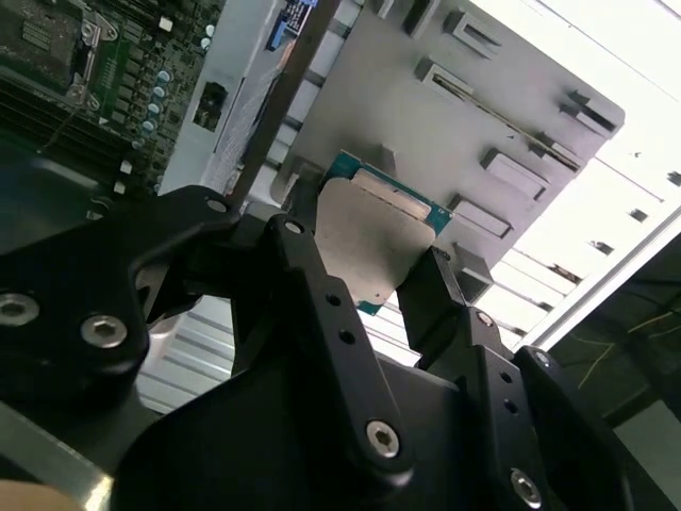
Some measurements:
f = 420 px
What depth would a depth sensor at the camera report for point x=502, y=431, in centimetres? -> 7.6
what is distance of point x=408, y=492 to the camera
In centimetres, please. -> 6.3
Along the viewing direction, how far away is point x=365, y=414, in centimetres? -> 6.4
